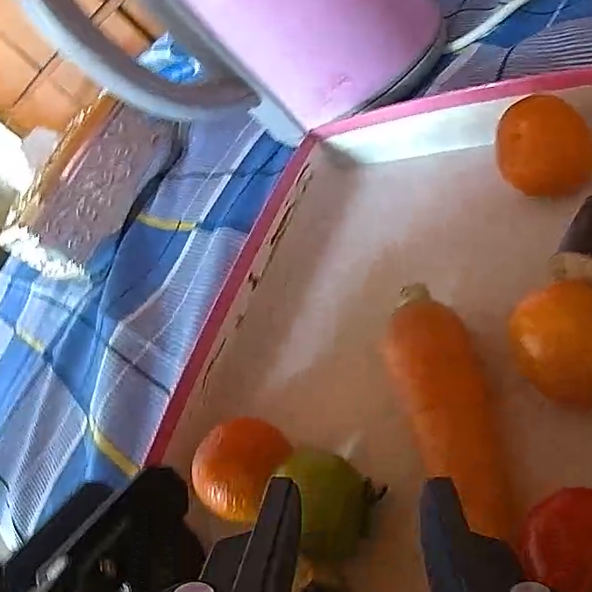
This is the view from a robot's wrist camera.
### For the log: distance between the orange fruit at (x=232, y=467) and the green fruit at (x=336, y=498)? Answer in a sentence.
I get 0.040m.

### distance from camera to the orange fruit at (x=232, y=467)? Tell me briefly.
About 0.177m.

